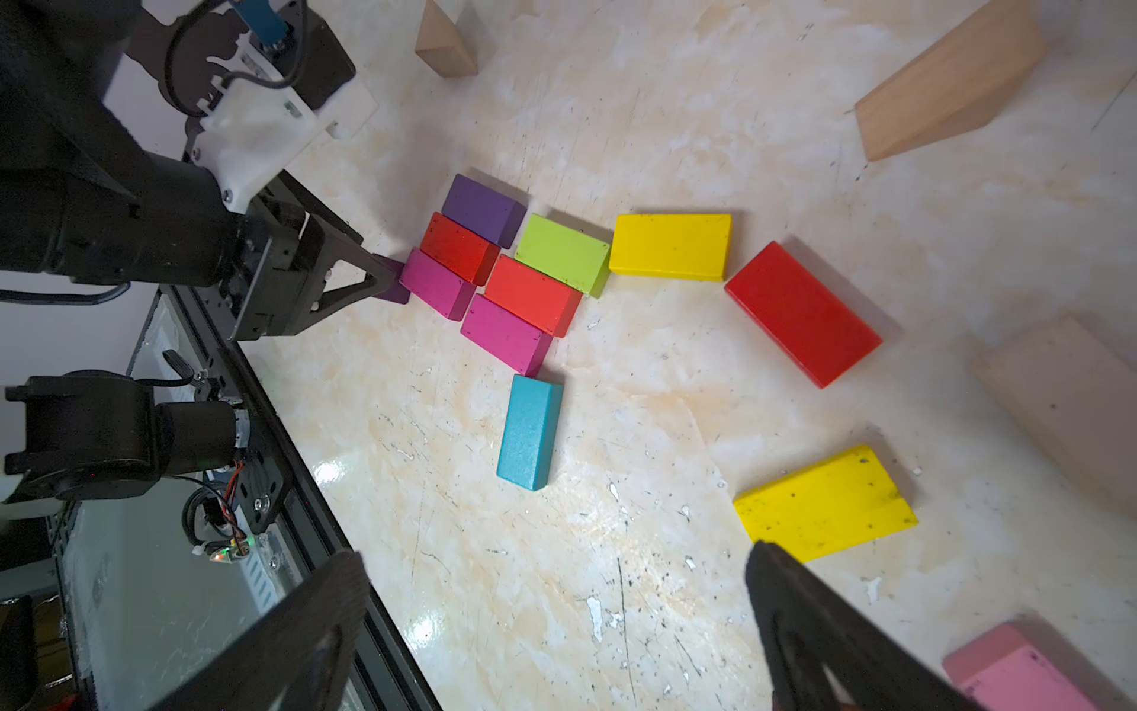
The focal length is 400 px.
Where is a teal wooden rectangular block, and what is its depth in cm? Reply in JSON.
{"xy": [535, 398], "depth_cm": 24.2}
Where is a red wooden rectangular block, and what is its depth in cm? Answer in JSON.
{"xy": [456, 247], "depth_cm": 28.5}
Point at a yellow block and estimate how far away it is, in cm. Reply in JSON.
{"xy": [835, 507], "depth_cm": 16.9}
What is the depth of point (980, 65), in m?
0.147
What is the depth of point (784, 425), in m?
0.193
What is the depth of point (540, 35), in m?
0.285
